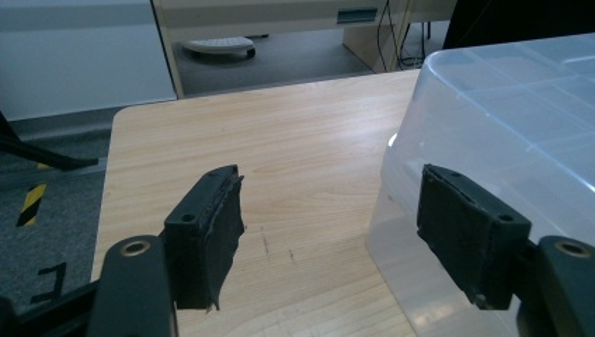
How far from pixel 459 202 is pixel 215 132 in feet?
1.195

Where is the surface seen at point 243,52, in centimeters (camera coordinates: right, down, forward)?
(-33.5, -72.0, 190.3)

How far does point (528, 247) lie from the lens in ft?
0.225

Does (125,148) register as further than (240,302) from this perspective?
Yes

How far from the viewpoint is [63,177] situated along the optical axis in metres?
1.108

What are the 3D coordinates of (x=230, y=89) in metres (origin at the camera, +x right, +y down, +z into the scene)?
(-0.354, -0.419, 1.626)

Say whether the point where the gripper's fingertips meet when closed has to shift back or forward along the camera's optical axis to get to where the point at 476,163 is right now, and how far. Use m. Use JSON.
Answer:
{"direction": "forward", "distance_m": 0.046}

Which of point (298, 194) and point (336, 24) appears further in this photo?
point (336, 24)

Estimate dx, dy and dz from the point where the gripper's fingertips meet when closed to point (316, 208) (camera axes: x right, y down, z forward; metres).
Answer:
(0.010, 0.037, 0.210)

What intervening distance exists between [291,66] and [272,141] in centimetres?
155.3

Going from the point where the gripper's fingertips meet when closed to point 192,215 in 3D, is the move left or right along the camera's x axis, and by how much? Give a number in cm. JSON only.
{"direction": "left", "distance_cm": 3.5}

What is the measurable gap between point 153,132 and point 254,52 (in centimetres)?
165.2

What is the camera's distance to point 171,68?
131.6cm

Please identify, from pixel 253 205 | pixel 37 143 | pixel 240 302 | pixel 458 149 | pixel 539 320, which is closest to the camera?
pixel 539 320

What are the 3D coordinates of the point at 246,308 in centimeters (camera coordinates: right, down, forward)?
(-4.1, 11.4, 24.5)

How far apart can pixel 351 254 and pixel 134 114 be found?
0.351 metres

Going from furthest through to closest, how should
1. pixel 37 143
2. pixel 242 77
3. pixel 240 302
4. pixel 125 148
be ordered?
pixel 242 77
pixel 37 143
pixel 125 148
pixel 240 302

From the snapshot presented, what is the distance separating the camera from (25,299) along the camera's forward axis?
0.797m

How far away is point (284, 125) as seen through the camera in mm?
424

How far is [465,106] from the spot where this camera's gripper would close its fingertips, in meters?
0.095

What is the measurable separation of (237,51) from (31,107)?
1.049 metres

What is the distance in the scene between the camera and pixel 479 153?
6.11 inches

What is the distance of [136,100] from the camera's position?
135.0 centimetres

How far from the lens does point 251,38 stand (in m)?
2.093

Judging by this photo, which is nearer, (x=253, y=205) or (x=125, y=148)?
(x=253, y=205)

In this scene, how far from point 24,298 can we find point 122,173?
0.774 m

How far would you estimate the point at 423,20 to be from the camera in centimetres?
160.8
